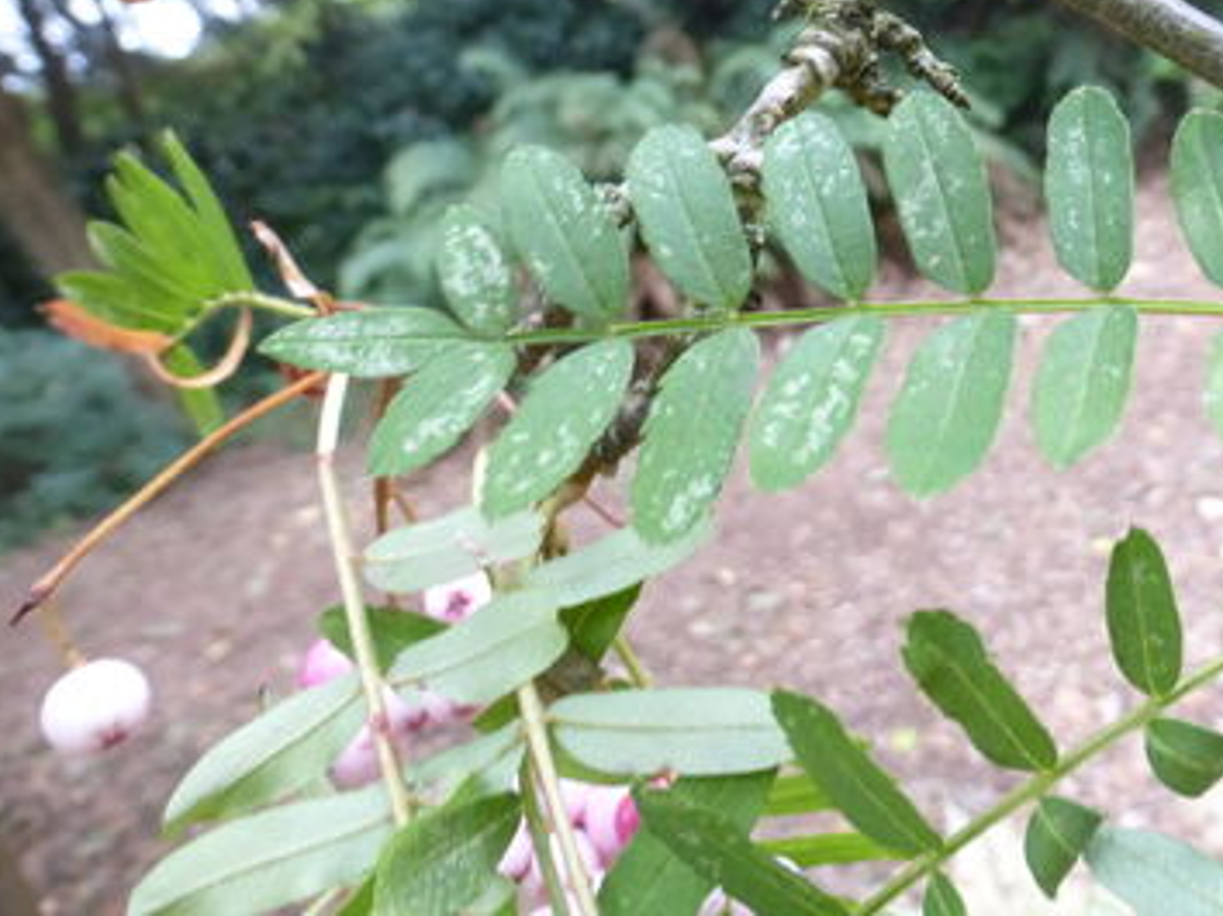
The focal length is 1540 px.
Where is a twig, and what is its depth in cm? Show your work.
Position in the image: (357, 599)
Edge pixels: (329, 378), (399, 824)
Size in pixels = √((399 − 329)² + (824 − 378)²) = 451 px
Physical size ≈ 4.5 cm
Depth = focal length × physical size / size in pixels = 1540 × 4.5 / 451 = 15.4 cm
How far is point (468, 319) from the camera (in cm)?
13.6
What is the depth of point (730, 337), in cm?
13.3
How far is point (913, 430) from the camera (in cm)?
13.1
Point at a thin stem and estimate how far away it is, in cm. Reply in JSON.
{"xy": [1062, 309], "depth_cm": 13.7}
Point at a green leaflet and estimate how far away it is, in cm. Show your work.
Position in the image: (671, 731)
Edge pixels: (554, 727), (785, 737)
Size in pixels = √((785 − 554)² + (737 − 727)²) = 231 px
Physical size ≈ 2.1 cm
Depth = focal length × physical size / size in pixels = 1540 × 2.1 / 231 = 14.0 cm
